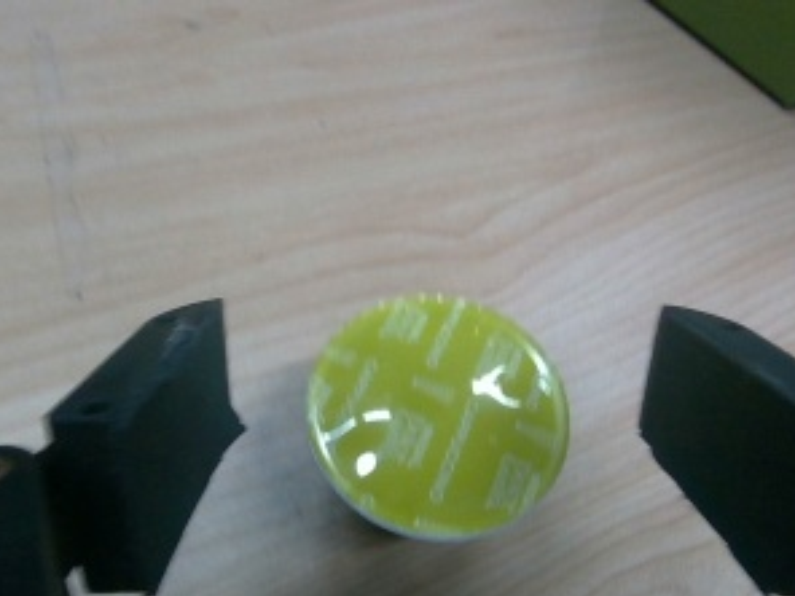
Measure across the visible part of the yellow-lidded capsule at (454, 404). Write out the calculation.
Real size ≈ 5.4 cm
Edges: (335, 488), (537, 346)
Size in pixels = √((537 − 335)² + (488 − 346)²) = 247 px
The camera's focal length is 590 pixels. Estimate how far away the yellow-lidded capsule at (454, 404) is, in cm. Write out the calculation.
Depth = focal length × real size / size in pixels = 590 × 5.4 / 247 = 12.9 cm
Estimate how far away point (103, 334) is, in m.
0.164
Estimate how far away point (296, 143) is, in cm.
21.4
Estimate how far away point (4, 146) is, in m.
0.206
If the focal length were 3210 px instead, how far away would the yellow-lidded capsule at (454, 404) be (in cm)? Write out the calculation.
Depth = focal length × real size / size in pixels = 3210 × 5.4 / 247 = 70.2 cm
